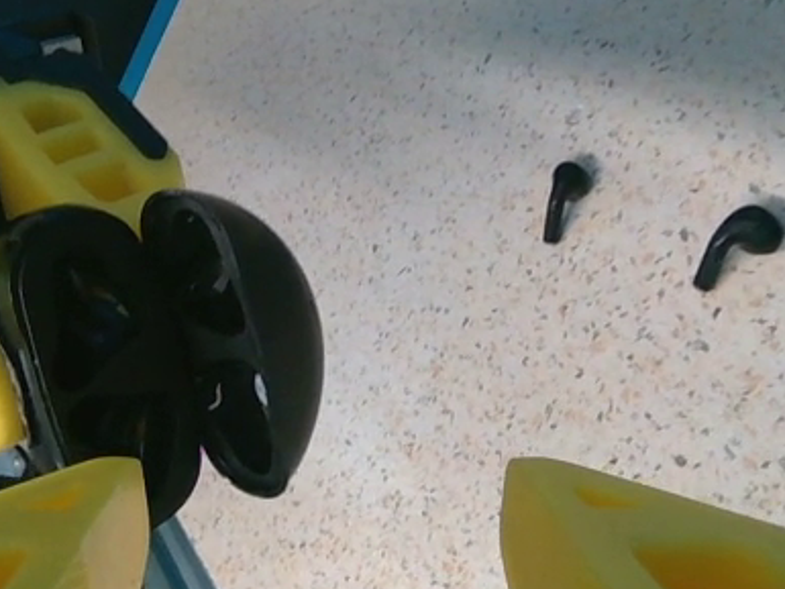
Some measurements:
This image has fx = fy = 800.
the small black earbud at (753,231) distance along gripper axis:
0.147 meters
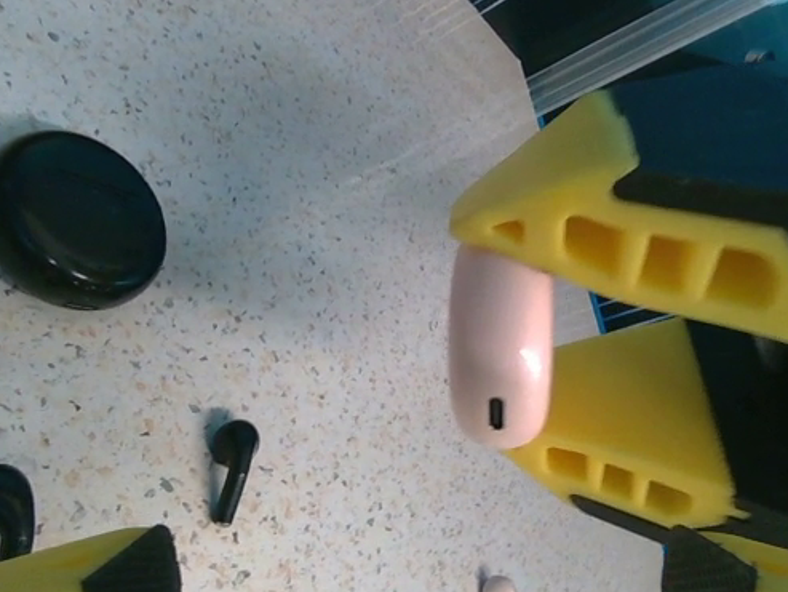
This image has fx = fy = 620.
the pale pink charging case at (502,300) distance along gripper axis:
0.037 meters
